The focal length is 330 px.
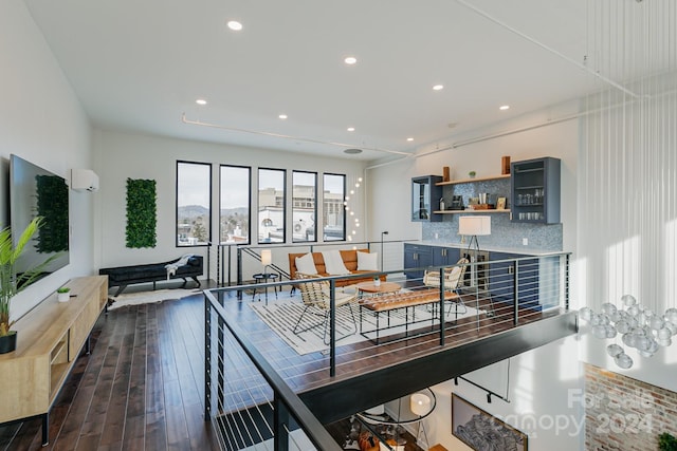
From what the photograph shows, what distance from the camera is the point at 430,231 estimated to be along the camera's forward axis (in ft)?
25.0

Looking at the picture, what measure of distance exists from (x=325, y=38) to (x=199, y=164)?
5538mm

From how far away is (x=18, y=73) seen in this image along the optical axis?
2766 millimetres

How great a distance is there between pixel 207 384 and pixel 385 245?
7.04m

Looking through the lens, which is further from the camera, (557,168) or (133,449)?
(557,168)

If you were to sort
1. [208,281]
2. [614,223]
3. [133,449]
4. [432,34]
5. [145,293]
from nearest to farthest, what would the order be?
[133,449]
[432,34]
[614,223]
[145,293]
[208,281]

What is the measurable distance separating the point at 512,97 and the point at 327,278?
4.15 meters

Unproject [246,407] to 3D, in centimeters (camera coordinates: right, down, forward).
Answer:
(-74, 148, 265)

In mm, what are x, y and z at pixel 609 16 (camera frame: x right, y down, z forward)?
(2442, -1885, 2939)

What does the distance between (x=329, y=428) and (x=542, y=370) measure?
13.7ft

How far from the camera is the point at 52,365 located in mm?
2834

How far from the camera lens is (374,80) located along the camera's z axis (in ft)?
14.2

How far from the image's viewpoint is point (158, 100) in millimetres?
5059

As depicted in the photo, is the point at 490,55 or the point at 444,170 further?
the point at 444,170

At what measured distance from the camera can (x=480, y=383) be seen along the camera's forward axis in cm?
560

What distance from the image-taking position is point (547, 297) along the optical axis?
16.3 ft

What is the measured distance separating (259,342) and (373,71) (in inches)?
141

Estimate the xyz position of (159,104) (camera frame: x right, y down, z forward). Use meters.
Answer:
(-2.85, -1.94, 5.20)

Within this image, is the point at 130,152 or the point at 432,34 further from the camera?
the point at 130,152

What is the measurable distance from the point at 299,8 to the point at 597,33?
9.55 ft

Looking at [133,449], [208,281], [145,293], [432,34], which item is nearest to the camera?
[133,449]

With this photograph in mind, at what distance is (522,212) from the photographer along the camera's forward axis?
214 inches

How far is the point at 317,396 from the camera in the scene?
2.85 meters
